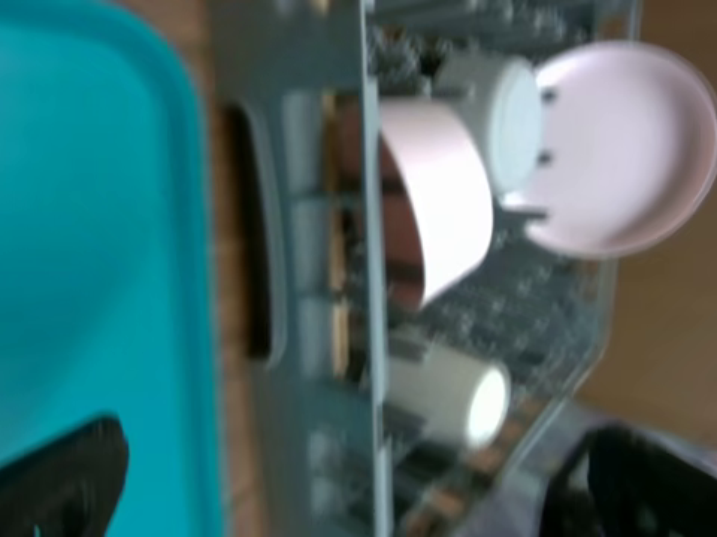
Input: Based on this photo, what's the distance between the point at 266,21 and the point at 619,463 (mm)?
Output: The distance is about 241 mm.
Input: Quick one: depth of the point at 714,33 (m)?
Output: 0.619 m or so.
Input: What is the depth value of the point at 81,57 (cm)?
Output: That's 21.6 cm.
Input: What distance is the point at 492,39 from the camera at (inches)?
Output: The depth is 15.4 in.
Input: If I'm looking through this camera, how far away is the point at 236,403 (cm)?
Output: Maybe 31.1 cm.
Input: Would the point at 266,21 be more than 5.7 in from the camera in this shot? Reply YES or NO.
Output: YES.
